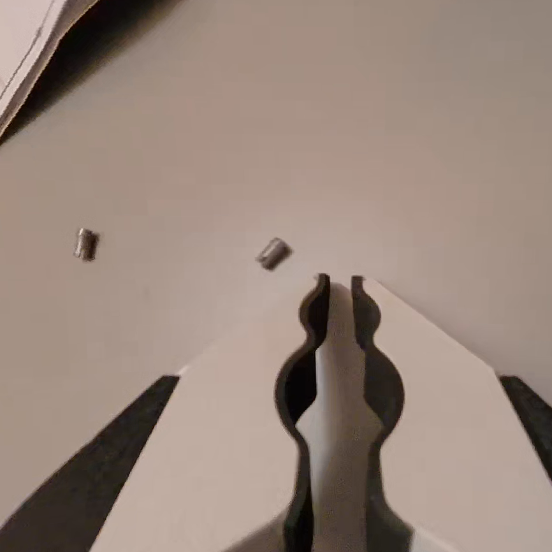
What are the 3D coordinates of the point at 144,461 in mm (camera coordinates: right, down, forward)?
(-20, 29, 80)

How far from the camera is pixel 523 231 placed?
140mm

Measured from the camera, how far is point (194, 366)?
0.334 ft

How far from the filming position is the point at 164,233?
0.183m

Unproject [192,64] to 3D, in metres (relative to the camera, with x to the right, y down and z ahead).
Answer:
(-0.028, -0.073, 0.197)

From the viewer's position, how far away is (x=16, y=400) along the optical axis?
0.612 ft

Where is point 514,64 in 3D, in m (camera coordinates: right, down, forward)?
(0.072, -0.062, 0.154)

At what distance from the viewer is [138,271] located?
0.600 feet

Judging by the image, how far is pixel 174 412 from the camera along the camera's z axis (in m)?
0.089

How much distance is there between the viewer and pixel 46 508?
0.239 ft

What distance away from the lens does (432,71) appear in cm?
16.3

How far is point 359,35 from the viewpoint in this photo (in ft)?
0.576
